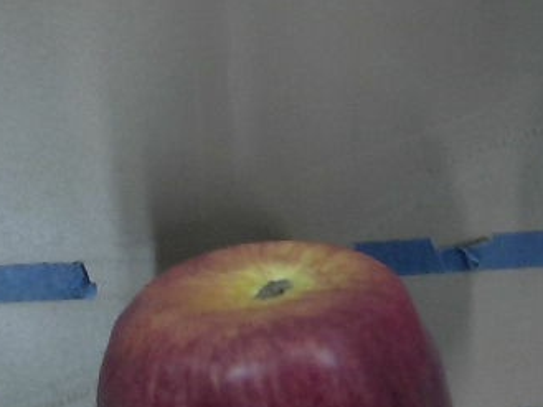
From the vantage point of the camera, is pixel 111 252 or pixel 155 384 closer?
pixel 155 384

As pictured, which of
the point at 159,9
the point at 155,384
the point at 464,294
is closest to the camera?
the point at 155,384

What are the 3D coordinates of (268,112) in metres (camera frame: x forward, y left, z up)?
(0.191, 0.001, 0.023)

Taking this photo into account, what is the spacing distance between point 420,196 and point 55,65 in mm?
99

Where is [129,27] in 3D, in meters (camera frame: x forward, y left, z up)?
(0.183, 0.035, 0.043)

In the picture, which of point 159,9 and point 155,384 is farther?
point 159,9

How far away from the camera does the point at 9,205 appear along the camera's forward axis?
19.0cm

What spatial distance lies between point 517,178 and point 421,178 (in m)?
0.025

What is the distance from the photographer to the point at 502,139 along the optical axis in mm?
199

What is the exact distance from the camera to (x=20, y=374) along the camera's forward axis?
0.655 feet

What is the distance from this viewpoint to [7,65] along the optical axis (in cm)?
18.2

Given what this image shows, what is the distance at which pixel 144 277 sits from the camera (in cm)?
19.8

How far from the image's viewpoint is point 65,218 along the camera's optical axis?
0.192 meters

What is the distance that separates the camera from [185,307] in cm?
15.9

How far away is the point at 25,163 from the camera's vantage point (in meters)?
0.188

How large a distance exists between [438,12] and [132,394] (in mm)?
117

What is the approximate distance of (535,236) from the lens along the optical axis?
206 mm

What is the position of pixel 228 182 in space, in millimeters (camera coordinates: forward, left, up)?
(194, 11, 6)

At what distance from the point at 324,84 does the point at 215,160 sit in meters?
0.033

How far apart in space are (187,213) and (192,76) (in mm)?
35

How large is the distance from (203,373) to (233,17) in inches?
3.50

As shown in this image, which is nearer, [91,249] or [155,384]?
[155,384]

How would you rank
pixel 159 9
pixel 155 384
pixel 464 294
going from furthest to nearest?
pixel 464 294 > pixel 159 9 > pixel 155 384
